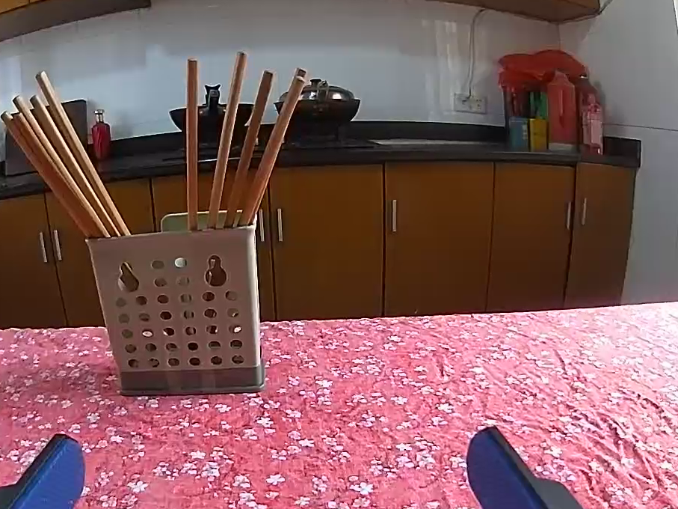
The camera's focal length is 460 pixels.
Edge to edge, how wide is the perforated metal utensil holder?
About 5.0 inches
distance the bamboo chopstick at (84, 156) and the perforated metal utensil holder at (179, 301)
About 5.3 inches
Report the depth value at the perforated metal utensil holder.
About 14.0 inches
What's the z-distance of the bamboo chopstick at (84, 156) from the camera?
About 11.8 inches
